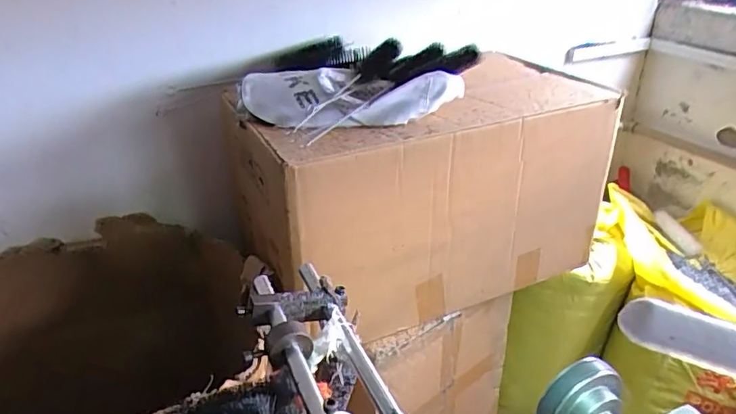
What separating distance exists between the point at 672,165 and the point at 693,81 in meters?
0.196

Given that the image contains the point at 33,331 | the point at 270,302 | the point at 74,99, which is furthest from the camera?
the point at 33,331

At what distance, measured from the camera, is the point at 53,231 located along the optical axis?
86.8cm

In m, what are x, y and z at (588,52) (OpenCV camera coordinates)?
(0.493, -0.345, 1.187)

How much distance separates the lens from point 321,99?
2.379 ft

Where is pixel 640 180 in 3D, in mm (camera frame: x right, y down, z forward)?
(686, -67, 1337)

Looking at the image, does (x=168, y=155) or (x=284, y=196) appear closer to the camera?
(x=284, y=196)

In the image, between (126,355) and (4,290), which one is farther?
(126,355)

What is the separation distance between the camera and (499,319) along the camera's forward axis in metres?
0.944

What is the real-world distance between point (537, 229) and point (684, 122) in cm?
62.6

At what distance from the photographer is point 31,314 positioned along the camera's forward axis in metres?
0.913

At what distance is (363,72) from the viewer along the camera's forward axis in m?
0.784

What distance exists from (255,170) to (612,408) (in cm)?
52.0

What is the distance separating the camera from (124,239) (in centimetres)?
91.4

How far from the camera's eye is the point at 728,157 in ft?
3.689

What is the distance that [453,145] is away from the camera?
681 mm

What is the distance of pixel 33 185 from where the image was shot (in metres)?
0.841

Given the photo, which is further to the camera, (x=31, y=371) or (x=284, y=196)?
(x=31, y=371)

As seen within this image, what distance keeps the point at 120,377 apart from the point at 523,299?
2.507 ft

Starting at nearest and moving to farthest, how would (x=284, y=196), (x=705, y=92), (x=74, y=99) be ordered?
(x=284, y=196) → (x=74, y=99) → (x=705, y=92)

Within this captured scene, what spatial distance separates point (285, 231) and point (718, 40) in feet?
3.390

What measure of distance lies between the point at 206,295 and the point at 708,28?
3.833 ft

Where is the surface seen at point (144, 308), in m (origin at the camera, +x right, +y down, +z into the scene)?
(-0.402, 0.182, 0.957)
